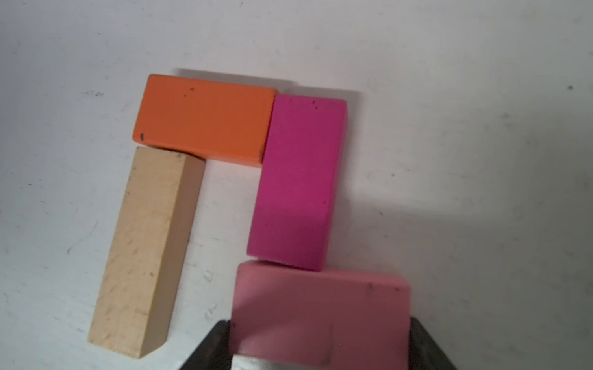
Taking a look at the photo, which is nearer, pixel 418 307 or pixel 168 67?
pixel 418 307

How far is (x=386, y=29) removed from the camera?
4.46 inches

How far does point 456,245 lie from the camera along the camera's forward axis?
0.095m

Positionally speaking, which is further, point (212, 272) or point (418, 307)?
point (212, 272)

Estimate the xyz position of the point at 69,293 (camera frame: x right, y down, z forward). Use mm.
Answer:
(-104, 47, 132)

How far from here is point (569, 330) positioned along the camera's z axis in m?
0.083

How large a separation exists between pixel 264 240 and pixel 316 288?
0.025 metres

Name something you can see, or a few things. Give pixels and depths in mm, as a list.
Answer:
- magenta block (296, 182): 98 mm
- wood bar (145, 251): 110 mm
- light pink block (321, 308): 89 mm
- orange block (204, 118): 112 mm

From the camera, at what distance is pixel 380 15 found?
115 millimetres

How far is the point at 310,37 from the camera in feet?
0.398

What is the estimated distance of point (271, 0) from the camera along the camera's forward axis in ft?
0.423

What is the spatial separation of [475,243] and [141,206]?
13.2 cm

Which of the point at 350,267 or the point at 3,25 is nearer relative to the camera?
the point at 350,267

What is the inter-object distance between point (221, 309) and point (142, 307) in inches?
1.15

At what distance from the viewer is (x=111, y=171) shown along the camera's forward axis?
0.136 m

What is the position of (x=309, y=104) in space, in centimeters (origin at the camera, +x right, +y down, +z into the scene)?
(0.5, -2.9, 10.1)

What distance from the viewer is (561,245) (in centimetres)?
8.7

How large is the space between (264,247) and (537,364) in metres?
0.101
